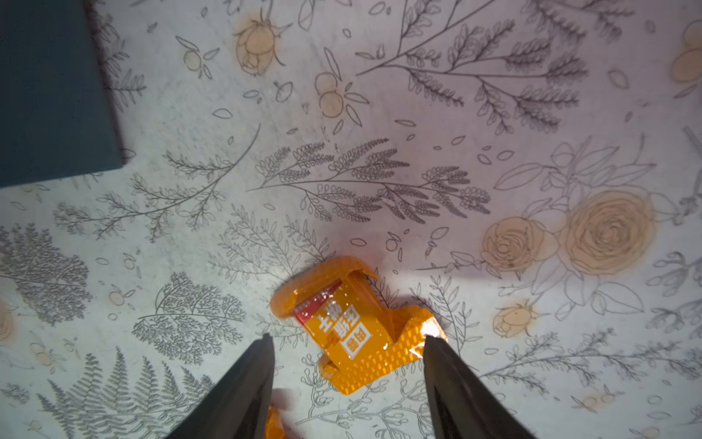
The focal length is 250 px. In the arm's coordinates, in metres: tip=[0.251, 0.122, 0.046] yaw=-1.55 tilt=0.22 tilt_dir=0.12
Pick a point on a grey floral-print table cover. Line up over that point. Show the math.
Grey floral-print table cover: pixel (471, 143)
Where the gripper would land: (348, 315)
Offset right in the picture ~ 0.055 m
Offset up in the picture ~ 0.075 m
Picture right, in the arm's axes = (cos(yaw), sin(yaw)) = (cos(-1.55), sin(-1.55)) = (0.021, -1.000)
Picture up, in the arm's axes = (-sin(yaw), cos(yaw)) = (1.000, 0.021)
Move = offset right * picture right + offset up * picture up = 0.055 * (0.021, -1.000) + 0.075 * (1.000, 0.021) = (0.076, -0.053) m
Goal = tip + move = (0.251, 0.122) + (0.076, -0.053) = (0.327, 0.069) m
Length of the move = sqrt(0.076**2 + (-0.053)**2) = 0.093 m
Lined up before moving (within 0.02 m)? 0.093 >= 0.02, so no
